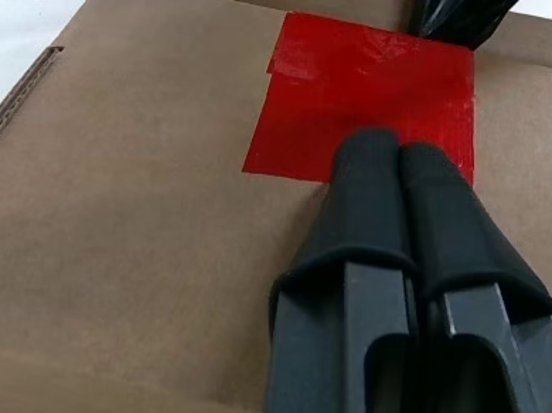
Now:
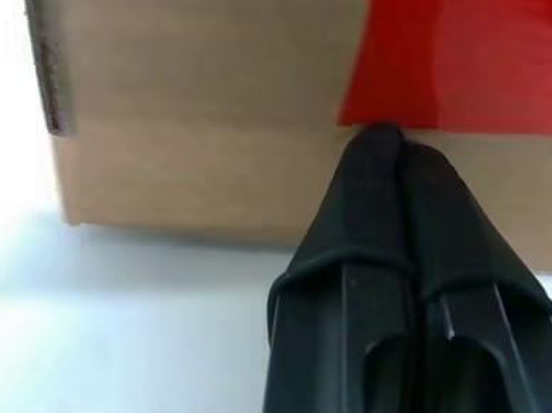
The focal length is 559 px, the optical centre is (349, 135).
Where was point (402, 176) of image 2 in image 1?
on the gripper
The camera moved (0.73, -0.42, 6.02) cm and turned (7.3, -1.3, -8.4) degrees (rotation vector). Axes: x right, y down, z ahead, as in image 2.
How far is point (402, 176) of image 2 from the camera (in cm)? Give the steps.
In image 1: it moves with the camera, so can't triangulate
Depth by eye: about 7.4 cm
